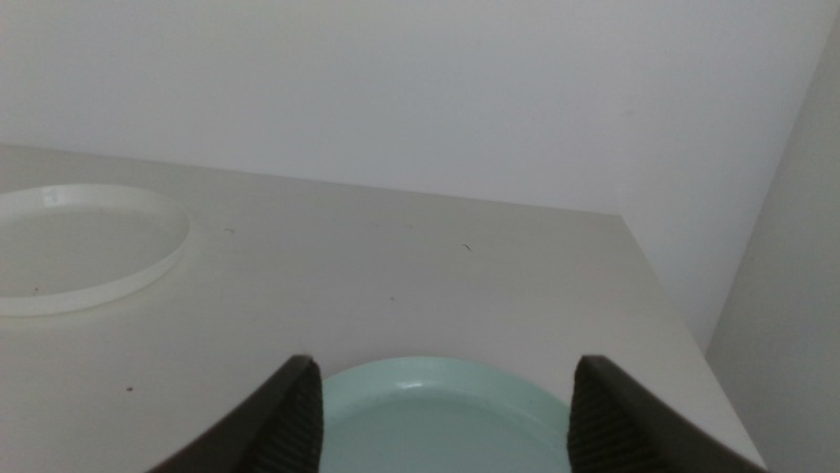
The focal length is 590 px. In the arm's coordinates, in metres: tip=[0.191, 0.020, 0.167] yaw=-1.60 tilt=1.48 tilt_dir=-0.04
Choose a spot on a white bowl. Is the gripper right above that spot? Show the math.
White bowl: at (79, 250)
Where the gripper would land: below the image
Offset right in the image ≈ -0.263 m
Offset up in the image ≈ 0.324 m
Image right, in the arm's axes = (cos(yaw), sin(yaw)) = (cos(-1.60), sin(-1.60)) = (-0.029, -1.000)
Image up, in the arm's axes = (-sin(yaw), cos(yaw)) = (1.000, -0.029)
Move = offset right × image right + offset up × image up = -0.263 × (-0.029, -1.000) + 0.324 × (1.000, -0.029) = (0.332, 0.254) m
New position = tip + move = (0.191, 0.020) + (0.332, 0.254) = (0.523, 0.274) m
Length of the move = √(0.332² + 0.254²) = 0.418 m
Lined up (within 0.02 m)? 0.418 ≥ 0.02, so no
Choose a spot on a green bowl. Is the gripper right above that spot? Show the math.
Green bowl: at (446, 421)
Where the gripper would land: below the image
Offset right in the image ≈ 0.024 m
Offset up in the image ≈ 0.169 m
Image right, in the arm's axes = (cos(yaw), sin(yaw)) = (cos(-1.60), sin(-1.60)) = (-0.029, -1.000)
Image up, in the arm's axes = (-sin(yaw), cos(yaw)) = (1.000, -0.029)
Move = offset right × image right + offset up × image up = 0.024 × (-0.029, -1.000) + 0.169 × (1.000, -0.029) = (0.168, -0.029) m
New position = tip + move = (0.191, 0.020) + (0.168, -0.029) = (0.359, -0.009) m
Length of the move = √(0.168² + (-0.029)²) = 0.170 m
Lined up (within 0.02 m)? 0.170 ≥ 0.02, so no
